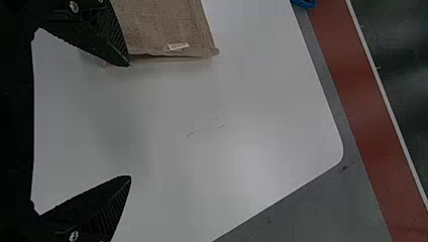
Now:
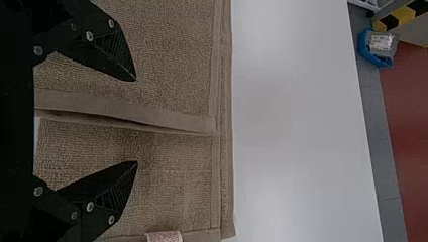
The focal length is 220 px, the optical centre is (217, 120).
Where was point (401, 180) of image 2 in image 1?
[344, 99]
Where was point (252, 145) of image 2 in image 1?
[216, 9]
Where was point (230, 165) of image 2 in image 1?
[205, 19]
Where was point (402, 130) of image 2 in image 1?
[336, 59]
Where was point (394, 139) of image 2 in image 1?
[331, 67]
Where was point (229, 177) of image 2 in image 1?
[207, 25]
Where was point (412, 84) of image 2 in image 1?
[335, 19]
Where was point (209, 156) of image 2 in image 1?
[190, 11]
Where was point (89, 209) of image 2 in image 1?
on the gripper
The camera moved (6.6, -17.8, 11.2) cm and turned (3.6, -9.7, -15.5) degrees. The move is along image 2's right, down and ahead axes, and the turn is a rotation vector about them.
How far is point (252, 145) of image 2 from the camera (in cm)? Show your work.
Same point in image 1: (216, 9)
Lens distortion: small
Without the rotation = (216, 9) rotated by (-3.6, 9.7, 15.5) degrees = (281, 32)
Disparity in y = 32 - 145 = -113 px
Pixels from centre = 32 - 120 = -88 px
Depth = (focal length * move down - pixels from centre * move ahead) / disparity = (220 * (-17.8) - (-88) * 11.2) / (-113) = (-3916 - (-985.6)) / (-113) = -2930.4 / (-113) = 25.9 cm
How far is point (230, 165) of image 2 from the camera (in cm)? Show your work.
Same point in image 1: (205, 19)
Lens distortion: small
Without the rotation = (205, 19) rotated by (-3.6, 9.7, 15.5) degrees = (267, 39)
Disparity in y = 39 - 165 = -126 px
Pixels from centre = 39 - 120 = -81 px
Depth = (focal length * move down - pixels from centre * move ahead) / disparity = (220 * (-17.8) - (-81) * 11.2) / (-126) = (-3916 - (-907.2)) / (-126) = -3008.8 / (-126) = 23.9 cm
